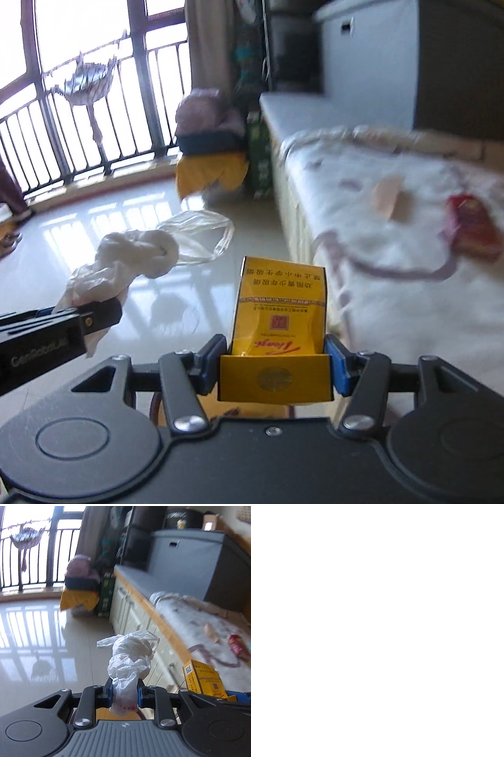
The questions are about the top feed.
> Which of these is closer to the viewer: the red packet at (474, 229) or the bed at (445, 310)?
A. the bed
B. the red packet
A
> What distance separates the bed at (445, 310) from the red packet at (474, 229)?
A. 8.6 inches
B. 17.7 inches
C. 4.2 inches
C
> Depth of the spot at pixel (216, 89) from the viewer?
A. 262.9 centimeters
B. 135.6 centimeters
B
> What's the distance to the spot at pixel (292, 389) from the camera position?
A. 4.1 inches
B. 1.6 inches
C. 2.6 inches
A
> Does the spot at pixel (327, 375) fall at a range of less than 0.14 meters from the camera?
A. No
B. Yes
B
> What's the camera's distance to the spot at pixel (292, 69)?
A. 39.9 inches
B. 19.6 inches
A
